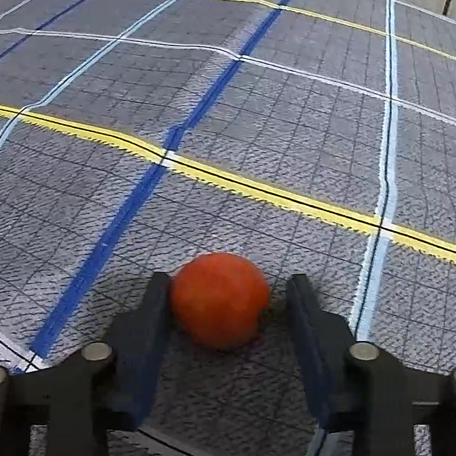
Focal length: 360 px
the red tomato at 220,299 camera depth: 10 centimeters
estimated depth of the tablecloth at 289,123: 19 centimeters
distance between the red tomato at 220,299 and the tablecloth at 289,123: 12 centimeters
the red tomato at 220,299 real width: 3 centimeters
